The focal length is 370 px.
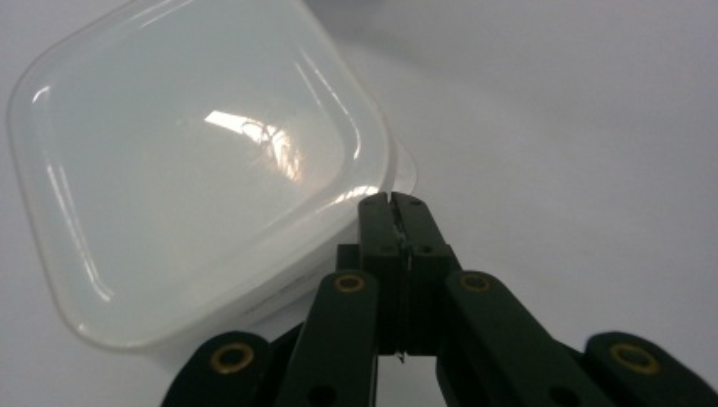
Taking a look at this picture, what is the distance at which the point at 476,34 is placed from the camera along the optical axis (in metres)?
0.20

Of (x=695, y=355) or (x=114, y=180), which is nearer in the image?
(x=695, y=355)

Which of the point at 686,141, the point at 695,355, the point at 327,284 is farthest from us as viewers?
the point at 686,141

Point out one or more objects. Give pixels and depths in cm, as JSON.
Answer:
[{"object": "box", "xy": [195, 160], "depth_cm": 18.3}]

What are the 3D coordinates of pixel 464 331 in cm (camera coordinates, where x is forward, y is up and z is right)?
(6.3, -2.2, 1.8)

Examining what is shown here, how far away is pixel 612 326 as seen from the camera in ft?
0.50

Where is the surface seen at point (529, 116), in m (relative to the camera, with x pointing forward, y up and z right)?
(0.185, 0.044, 0.086)

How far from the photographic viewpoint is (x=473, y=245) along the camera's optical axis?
169 millimetres

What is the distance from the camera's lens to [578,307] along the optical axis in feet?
0.51

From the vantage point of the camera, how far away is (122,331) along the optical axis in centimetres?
16.2

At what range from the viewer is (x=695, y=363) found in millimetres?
146

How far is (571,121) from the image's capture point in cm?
18.2

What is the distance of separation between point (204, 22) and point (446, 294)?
21.3 cm

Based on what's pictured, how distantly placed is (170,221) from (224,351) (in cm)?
13.7

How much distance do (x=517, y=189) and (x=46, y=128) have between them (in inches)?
9.90

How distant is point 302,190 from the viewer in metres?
0.17

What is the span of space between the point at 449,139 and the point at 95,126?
0.619 feet

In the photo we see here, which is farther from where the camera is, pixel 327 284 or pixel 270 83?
pixel 270 83
